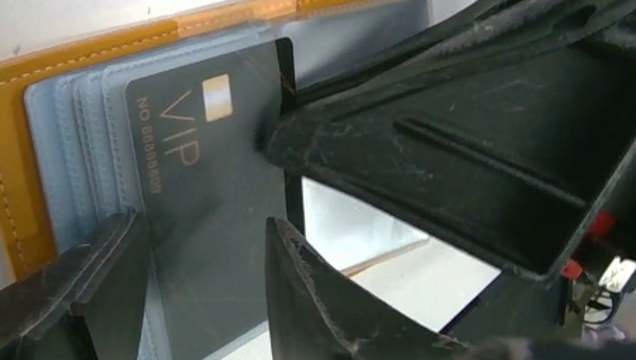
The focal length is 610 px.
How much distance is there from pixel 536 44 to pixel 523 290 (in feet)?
0.870

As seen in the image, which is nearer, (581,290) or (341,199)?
(341,199)

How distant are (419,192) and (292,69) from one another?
0.053m

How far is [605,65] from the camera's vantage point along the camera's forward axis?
6.29 inches

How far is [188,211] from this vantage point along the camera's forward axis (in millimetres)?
161

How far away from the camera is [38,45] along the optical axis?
0.130 m

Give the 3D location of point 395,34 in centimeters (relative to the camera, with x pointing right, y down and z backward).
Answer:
(2.7, -5.3, -22.6)

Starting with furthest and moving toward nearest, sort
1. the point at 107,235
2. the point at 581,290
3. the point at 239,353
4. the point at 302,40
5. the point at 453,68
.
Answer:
the point at 581,290 > the point at 239,353 > the point at 302,40 > the point at 453,68 > the point at 107,235

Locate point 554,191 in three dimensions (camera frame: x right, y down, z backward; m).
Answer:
(0.059, 0.003, -0.166)

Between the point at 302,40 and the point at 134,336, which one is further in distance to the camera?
the point at 302,40

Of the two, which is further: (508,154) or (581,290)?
(581,290)

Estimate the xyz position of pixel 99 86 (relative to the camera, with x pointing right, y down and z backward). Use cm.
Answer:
(-5.0, -2.1, -13.5)

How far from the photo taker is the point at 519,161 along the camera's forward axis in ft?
0.553

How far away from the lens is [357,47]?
212mm

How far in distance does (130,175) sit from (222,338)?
6.6cm

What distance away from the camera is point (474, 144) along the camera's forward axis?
0.547 ft

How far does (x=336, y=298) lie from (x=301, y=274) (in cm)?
1.0

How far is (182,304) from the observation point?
0.168 metres

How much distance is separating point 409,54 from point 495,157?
3.9 cm

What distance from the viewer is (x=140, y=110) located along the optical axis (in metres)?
0.143

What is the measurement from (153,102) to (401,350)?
0.316 ft

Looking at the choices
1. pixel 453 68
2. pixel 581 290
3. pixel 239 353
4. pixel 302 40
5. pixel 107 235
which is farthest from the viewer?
pixel 581 290

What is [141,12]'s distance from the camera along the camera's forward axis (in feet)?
0.484
